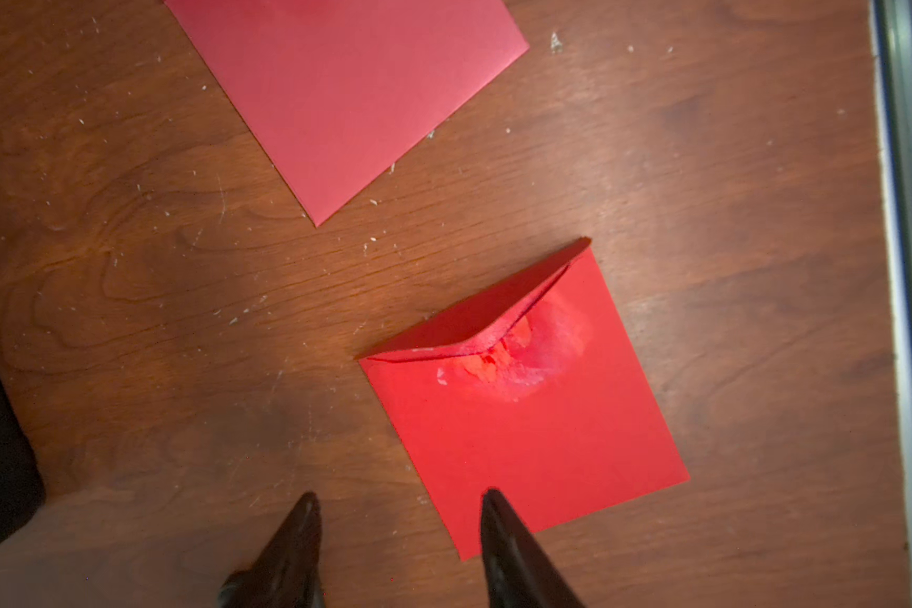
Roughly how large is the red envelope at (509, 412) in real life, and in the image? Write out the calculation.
True size ~ 11.4 cm
Endpoints: (409, 455), (636, 359)
Apparent size = sqrt((636 - 409)**2 + (455 - 359)**2) = 246 px
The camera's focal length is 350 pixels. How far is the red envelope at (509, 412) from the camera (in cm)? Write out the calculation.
Depth = focal length * true size / apparent size = 350 * 11.4 / 246 = 16.2 cm
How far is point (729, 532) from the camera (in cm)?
16.7
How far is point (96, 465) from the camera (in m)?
0.204
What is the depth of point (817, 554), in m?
0.164
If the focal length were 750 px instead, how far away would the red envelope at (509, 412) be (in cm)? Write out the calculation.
Depth = focal length * true size / apparent size = 750 * 11.4 / 246 = 34.8 cm
